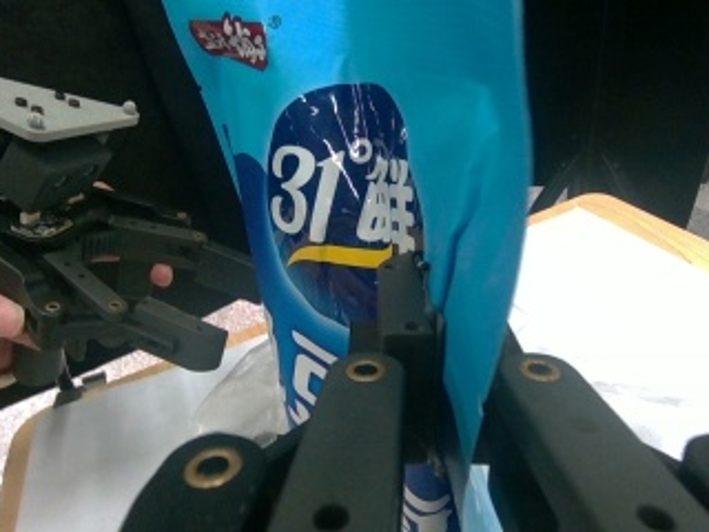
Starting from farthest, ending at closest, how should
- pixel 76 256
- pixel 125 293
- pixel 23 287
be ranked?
pixel 125 293
pixel 76 256
pixel 23 287

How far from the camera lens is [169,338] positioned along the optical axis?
7.60 inches

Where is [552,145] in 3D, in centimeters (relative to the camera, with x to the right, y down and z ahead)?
(55.9, -34.0, 132.1)

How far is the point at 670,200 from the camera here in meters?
1.19

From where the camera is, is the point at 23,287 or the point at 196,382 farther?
the point at 196,382

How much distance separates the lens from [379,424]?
2.39 inches

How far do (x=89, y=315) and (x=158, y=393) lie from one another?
7.68 inches

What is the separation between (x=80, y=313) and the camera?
192mm

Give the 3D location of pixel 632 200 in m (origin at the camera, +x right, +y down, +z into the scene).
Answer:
(0.752, -0.177, 1.252)

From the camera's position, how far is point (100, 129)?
0.20m

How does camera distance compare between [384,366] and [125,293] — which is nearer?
[384,366]

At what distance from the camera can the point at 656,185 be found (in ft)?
3.92

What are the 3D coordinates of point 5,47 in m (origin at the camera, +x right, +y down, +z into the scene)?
(-0.589, -0.370, 0.846)

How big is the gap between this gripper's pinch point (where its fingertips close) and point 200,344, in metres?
0.11

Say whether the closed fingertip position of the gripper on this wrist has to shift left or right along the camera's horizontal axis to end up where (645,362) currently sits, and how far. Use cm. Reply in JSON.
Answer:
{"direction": "right", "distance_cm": 17.5}

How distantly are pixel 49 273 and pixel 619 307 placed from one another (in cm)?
35.2

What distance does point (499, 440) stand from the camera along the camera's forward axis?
0.07 metres

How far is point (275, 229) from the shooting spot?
0.13 m

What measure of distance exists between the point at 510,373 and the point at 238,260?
196mm

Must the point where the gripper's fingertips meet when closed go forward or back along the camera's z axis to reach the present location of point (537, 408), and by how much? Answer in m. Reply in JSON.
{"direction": "back", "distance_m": 0.051}

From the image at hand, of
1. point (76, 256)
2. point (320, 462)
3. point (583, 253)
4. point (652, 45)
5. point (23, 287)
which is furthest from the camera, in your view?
point (652, 45)

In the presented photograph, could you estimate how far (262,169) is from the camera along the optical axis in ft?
0.42

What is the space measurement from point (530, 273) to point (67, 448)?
36.9 centimetres

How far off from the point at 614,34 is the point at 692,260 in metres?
0.96

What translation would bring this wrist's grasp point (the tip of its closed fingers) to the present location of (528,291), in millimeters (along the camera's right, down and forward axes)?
(125, 14, 268)

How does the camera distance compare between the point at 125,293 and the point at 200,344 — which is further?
the point at 125,293

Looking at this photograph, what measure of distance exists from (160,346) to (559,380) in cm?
16.7
